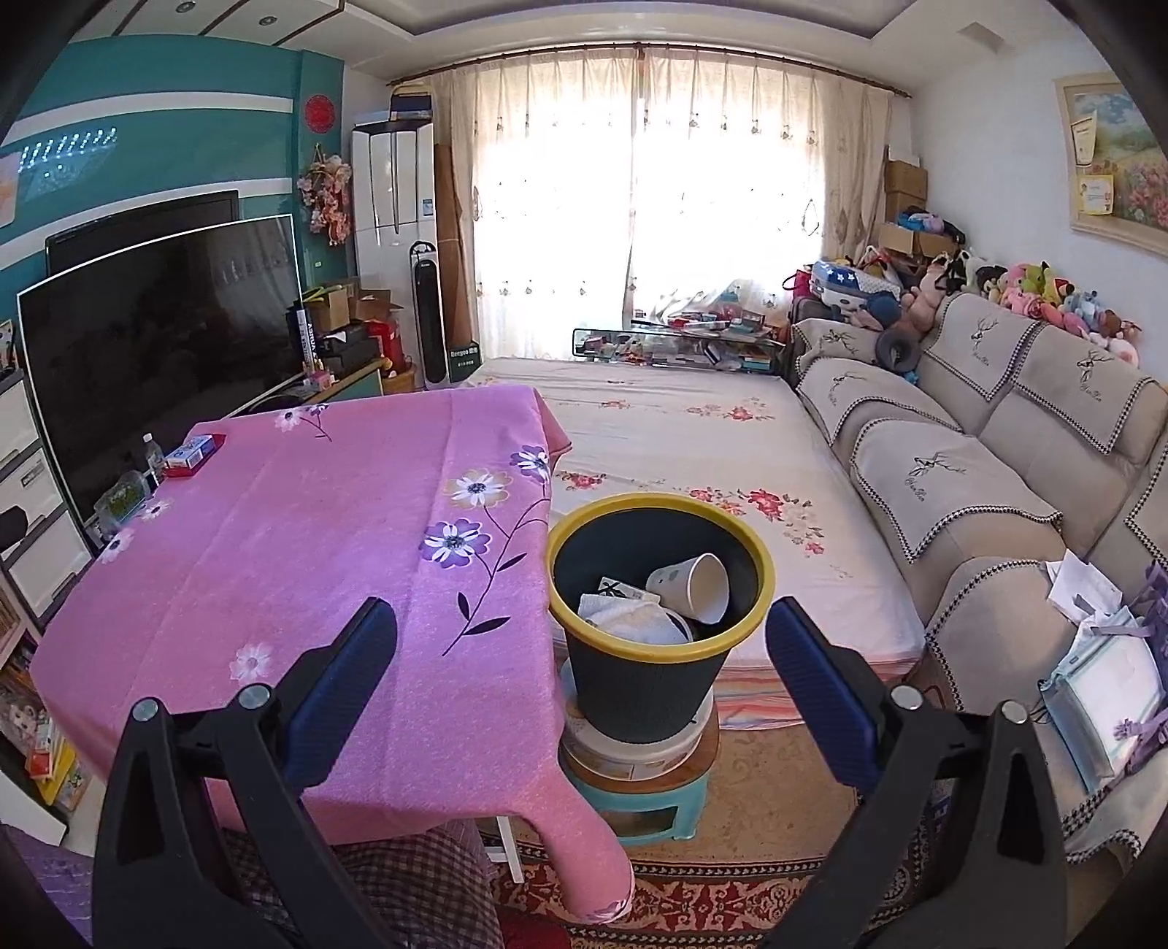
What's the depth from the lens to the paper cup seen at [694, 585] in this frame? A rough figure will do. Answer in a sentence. It's about 468 mm away.
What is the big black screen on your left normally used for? It is normally used for watching shows and films.
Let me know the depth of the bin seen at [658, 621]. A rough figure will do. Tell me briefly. Approximately 464 mm.
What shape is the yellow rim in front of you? The yellow rim is round, like a ring.
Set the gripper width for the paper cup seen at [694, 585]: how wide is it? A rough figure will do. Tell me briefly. Best guess: 80 mm.
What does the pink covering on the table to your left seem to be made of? Fabric
